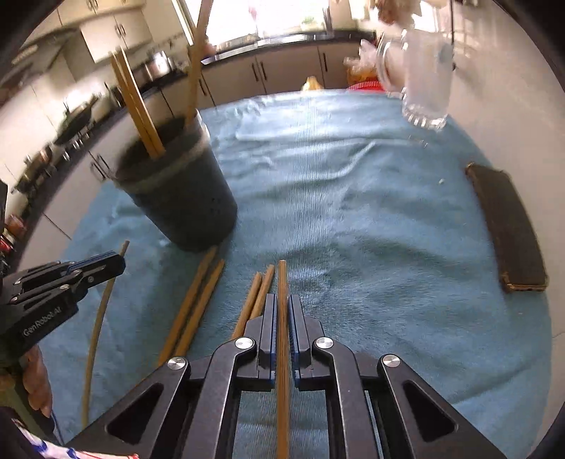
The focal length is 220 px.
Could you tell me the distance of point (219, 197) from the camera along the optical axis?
0.556ft

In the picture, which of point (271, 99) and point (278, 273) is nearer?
point (278, 273)

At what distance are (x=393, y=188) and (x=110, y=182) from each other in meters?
0.515

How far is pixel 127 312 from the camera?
0.171 meters

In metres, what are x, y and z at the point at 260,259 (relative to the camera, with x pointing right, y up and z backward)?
(-0.015, -0.013, -0.174)

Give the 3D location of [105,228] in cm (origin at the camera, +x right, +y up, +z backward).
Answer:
(-27.2, 2.4, -25.9)

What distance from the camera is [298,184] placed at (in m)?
0.213

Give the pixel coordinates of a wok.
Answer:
(76,118)

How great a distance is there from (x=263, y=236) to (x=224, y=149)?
6.98 inches

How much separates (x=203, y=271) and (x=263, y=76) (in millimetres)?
1354

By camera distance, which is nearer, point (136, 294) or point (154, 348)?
point (154, 348)

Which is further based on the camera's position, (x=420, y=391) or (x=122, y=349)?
(x=122, y=349)

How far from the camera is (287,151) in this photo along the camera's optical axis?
251 mm

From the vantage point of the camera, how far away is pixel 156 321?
0.161 meters

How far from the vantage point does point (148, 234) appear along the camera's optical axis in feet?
0.733

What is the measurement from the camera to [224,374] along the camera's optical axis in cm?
6.2

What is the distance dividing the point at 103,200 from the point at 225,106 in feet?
1.095

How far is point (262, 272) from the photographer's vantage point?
16.8 centimetres
